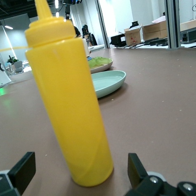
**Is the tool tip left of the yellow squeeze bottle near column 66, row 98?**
nope

